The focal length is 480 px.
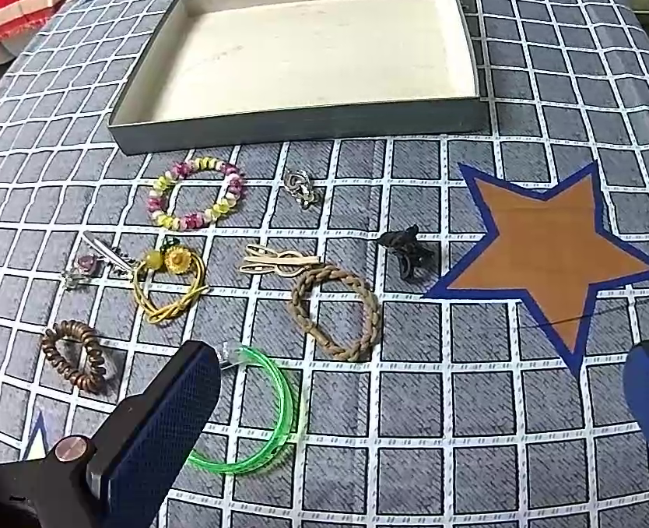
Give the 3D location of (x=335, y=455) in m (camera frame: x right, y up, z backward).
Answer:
(0.002, -0.103, -0.245)

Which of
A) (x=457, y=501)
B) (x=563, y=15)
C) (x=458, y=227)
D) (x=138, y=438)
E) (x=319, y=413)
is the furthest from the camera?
(x=563, y=15)

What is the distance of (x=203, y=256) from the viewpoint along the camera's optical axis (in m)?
0.32

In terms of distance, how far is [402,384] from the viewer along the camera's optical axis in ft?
0.84

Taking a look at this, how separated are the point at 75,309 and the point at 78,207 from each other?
0.09 m

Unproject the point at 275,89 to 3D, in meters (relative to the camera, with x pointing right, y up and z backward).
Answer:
(-0.045, 0.144, -0.384)

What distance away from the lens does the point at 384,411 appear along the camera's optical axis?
0.827ft

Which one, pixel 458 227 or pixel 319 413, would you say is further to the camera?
pixel 458 227

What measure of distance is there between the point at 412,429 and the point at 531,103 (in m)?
0.27

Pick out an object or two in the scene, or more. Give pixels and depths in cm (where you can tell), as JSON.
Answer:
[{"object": "beige clip", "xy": [278, 262], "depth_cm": 30.5}, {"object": "green bangle", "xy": [254, 418]}, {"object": "small silver charm", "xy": [301, 188], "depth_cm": 33.1}, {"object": "braided ring", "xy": [336, 313]}]

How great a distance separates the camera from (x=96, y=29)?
50.8cm

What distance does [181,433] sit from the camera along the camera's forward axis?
9.6cm

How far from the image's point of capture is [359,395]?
0.852 feet

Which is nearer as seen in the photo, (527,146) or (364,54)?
(527,146)

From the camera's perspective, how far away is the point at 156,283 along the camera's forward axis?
1.031 ft

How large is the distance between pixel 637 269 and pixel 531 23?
28.1cm

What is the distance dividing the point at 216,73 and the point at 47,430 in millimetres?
326

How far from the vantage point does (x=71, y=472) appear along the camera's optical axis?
7.0 cm
